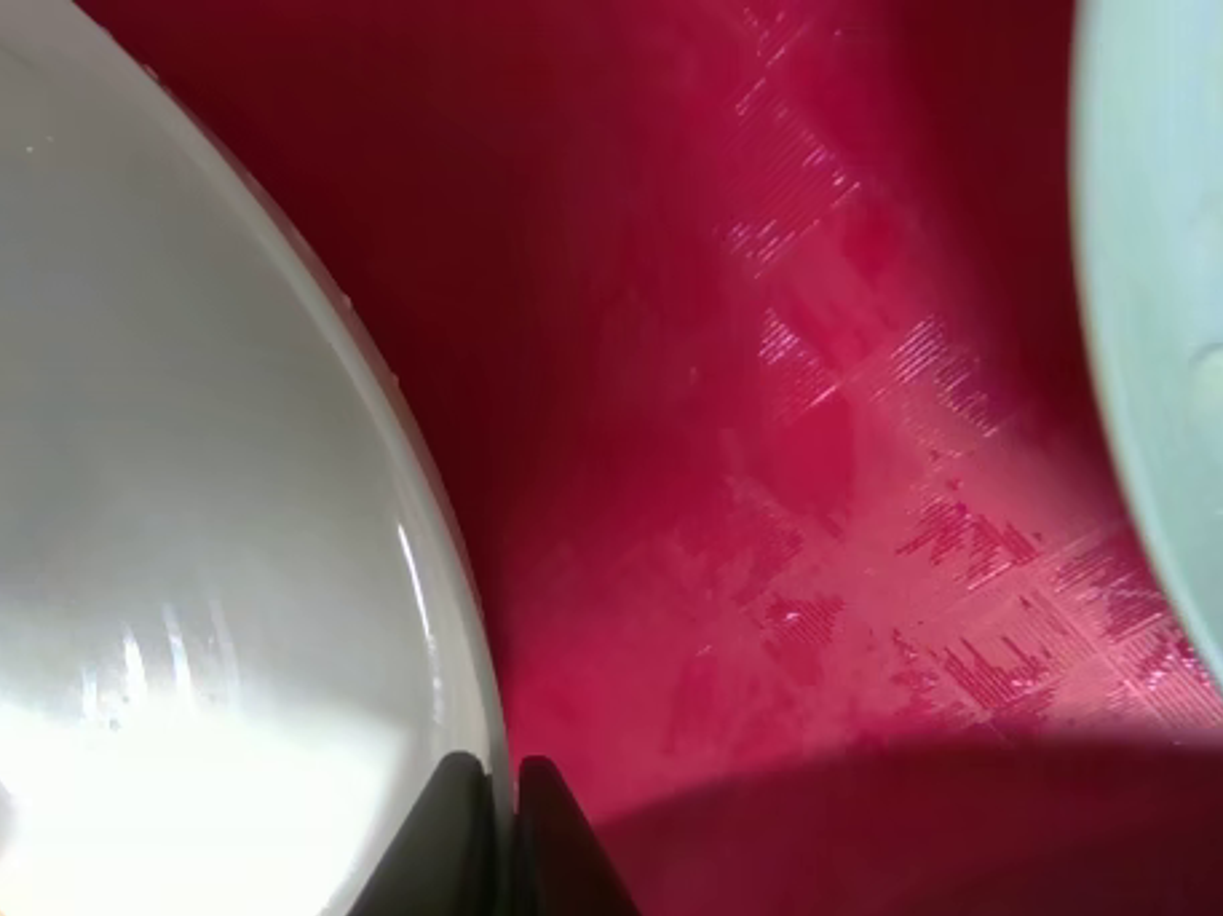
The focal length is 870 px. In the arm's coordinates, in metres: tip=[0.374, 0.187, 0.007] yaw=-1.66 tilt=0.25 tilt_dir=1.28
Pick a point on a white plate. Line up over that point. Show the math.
White plate: at (1, 322)
Spot straight below the gripper: (522, 720)
Offset right in the image: about -0.063 m
Offset up in the image: about 0.047 m
Image right, in the arm's axes = (cos(yaw), sin(yaw)) = (cos(-1.66), sin(-1.66)) = (-0.089, -0.996)
Image up, in the arm's axes = (-sin(yaw), cos(yaw)) = (0.996, -0.089)
Move = offset right * image right + offset up * image up = -0.063 * (-0.089, -0.996) + 0.047 * (0.996, -0.089) = (0.052, 0.059) m
Target = tip + move = (0.374, 0.187) + (0.052, 0.059) = (0.426, 0.246) m
Length of the move = sqrt(0.052^2 + 0.059^2) = 0.079 m
Lined up before the move (within 0.02 m)? 0.079 >= 0.02, so no
